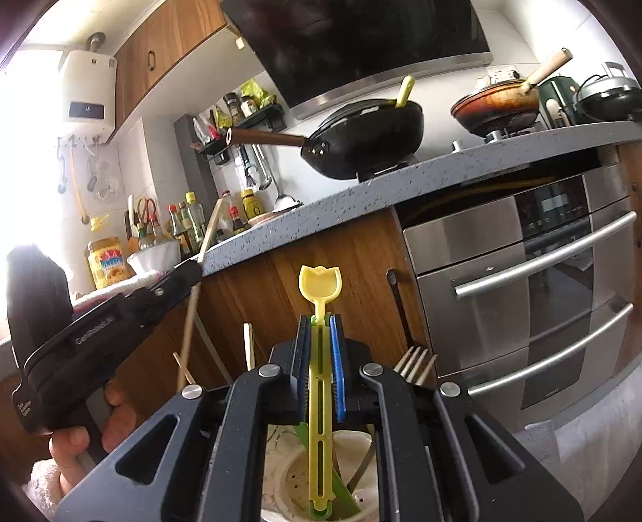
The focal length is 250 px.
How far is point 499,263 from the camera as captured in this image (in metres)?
0.32

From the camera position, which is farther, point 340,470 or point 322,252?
point 322,252

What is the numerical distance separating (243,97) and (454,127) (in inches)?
33.28

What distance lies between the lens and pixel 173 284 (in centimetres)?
14.5

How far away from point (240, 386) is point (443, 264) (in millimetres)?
357

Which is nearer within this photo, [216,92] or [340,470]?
[340,470]

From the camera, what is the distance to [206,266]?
444 millimetres

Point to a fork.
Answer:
(415, 361)

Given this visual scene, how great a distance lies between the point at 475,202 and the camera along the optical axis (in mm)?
327

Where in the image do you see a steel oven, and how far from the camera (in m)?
[521,289], 0.313 m

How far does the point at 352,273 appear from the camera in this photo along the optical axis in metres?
0.39

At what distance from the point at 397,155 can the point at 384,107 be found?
131mm

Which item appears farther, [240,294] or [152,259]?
[152,259]

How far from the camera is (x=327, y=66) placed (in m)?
0.69

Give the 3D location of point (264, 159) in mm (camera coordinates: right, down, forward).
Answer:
(-218, -426, 933)

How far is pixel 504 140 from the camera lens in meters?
0.25

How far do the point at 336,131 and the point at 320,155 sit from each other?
0.08 m

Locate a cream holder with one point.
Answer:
(297, 478)

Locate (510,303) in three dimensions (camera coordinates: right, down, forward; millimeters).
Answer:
(331, 69, 325)

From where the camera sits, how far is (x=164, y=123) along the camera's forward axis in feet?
2.95
